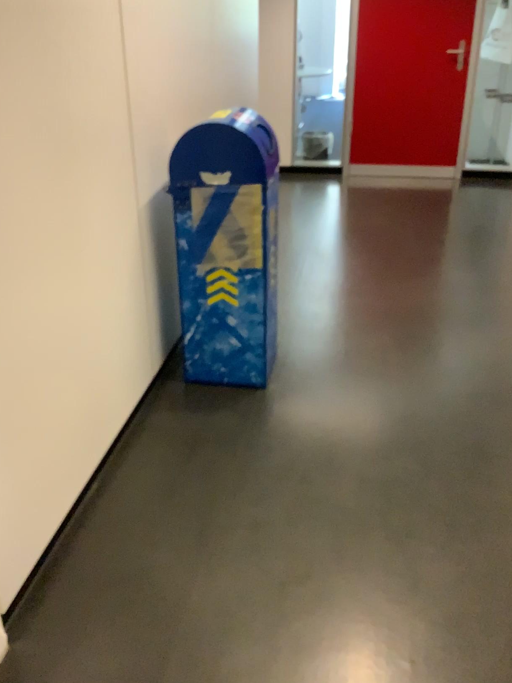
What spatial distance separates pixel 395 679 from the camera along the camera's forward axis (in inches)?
65.3

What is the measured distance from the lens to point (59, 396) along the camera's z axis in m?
1.95

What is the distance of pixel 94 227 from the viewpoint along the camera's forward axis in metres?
2.09

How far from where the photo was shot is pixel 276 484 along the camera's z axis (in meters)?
2.32

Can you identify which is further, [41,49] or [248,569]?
[248,569]

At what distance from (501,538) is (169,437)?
121 centimetres

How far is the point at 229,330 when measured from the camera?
9.15 ft

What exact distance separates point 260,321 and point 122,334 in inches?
24.1

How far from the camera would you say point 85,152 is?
1.98 metres

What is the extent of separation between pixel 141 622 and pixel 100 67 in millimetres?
1610

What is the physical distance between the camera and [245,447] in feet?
8.27

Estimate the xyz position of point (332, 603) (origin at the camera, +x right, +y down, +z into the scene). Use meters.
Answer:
(0.21, 0.72, 1.86)

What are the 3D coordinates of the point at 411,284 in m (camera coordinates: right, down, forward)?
(0.89, -0.33, 3.91)

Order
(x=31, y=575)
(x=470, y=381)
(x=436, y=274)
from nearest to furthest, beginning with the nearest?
(x=31, y=575) < (x=470, y=381) < (x=436, y=274)

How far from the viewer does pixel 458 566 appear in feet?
6.51

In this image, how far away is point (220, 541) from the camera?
6.80 feet

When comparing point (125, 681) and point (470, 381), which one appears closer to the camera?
point (125, 681)

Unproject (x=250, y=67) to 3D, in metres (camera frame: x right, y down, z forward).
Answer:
(-0.03, -1.73, 4.28)

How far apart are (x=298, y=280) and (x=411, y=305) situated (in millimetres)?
684

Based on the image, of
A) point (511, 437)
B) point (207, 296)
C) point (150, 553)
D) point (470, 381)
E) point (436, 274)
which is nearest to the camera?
point (150, 553)

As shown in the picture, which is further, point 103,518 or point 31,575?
point 103,518

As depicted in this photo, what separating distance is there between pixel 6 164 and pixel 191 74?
162 cm

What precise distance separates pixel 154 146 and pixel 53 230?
3.01ft
